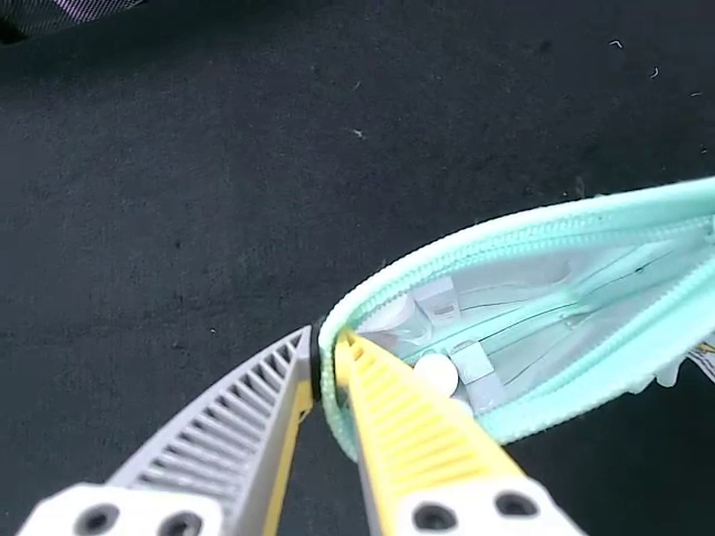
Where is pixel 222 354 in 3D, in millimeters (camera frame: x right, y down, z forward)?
(-74, 56, 309)

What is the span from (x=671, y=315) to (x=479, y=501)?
95mm

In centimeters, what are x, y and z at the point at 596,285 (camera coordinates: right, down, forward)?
(7.8, 0.7, 16.0)

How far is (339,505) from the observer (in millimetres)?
286

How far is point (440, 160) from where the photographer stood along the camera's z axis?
1.021 feet

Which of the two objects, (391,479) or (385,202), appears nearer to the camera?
(391,479)

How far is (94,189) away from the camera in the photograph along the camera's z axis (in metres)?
0.339

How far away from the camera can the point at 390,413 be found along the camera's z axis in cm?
9.9

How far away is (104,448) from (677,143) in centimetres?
38.4

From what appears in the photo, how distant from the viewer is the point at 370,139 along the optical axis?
32.0 centimetres

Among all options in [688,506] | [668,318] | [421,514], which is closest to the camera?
[421,514]

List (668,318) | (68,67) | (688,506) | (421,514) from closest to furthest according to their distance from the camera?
(421,514)
(668,318)
(688,506)
(68,67)

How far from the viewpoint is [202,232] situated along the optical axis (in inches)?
12.75

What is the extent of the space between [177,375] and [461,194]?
0.671 ft

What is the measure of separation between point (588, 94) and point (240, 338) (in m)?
0.256

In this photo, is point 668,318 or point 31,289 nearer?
point 668,318

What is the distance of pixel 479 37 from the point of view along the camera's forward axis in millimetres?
322

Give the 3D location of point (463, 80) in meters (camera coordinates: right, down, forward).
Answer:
(0.074, -0.113, 0.318)

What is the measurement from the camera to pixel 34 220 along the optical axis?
34.2 cm

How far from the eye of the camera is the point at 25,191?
348 millimetres

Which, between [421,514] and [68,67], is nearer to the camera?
[421,514]

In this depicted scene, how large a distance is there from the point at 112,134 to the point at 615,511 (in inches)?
14.83

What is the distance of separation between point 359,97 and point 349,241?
9.4 cm
